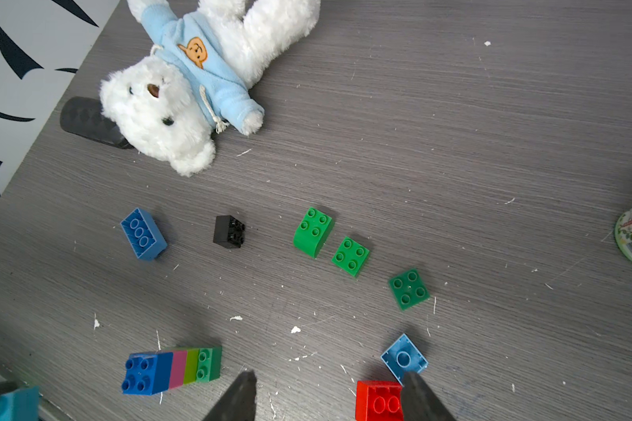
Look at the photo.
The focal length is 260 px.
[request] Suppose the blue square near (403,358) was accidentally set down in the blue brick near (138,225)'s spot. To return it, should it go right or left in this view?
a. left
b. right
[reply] b
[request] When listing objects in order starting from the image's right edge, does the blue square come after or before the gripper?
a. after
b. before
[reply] b
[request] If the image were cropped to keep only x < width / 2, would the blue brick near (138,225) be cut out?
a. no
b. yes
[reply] a
